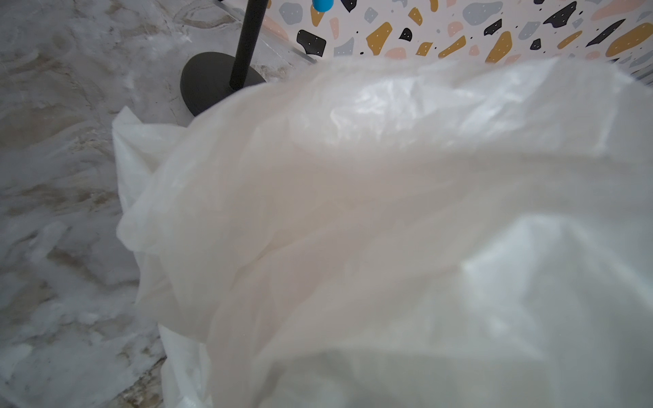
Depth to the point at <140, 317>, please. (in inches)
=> 7.2
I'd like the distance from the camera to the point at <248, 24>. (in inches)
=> 8.7
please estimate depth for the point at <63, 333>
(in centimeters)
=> 16.0
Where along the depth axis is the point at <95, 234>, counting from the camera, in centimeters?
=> 18.6
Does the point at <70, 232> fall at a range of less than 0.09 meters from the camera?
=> no
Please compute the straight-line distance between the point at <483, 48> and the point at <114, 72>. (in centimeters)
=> 60.3
